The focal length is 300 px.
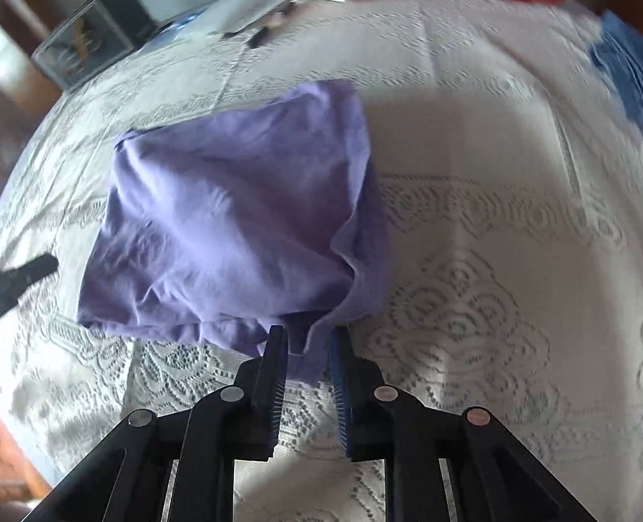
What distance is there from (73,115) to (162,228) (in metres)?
0.53

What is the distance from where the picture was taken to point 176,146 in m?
0.22

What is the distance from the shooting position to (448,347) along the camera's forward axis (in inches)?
5.99

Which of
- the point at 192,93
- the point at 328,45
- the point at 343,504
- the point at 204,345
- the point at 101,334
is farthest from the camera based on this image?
the point at 192,93

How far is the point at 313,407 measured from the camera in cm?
15.7

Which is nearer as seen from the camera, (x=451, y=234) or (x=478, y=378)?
(x=478, y=378)

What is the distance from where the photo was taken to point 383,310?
0.554 feet

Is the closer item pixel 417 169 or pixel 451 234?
pixel 451 234

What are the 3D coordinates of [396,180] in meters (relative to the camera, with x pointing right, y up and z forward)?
(0.050, 0.053, 0.195)

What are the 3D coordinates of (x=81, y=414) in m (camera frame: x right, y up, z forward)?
(-0.219, -0.144, 0.188)

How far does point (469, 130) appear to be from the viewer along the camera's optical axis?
0.20m

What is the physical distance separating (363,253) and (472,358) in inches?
3.35

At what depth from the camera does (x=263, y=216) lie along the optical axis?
169 mm

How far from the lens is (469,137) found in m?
0.19

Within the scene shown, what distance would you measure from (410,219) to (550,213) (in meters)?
0.10

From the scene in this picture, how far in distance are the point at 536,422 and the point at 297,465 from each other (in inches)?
5.51

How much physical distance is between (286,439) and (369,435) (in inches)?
4.34

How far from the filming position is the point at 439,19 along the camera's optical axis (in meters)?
0.26

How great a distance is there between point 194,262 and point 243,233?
4.7 centimetres

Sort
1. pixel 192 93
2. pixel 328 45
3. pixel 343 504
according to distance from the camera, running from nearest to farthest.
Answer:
pixel 343 504
pixel 328 45
pixel 192 93

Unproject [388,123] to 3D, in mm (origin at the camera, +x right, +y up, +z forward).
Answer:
(52, 106, 214)

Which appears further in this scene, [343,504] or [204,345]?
[204,345]

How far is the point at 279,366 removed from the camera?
0.09m
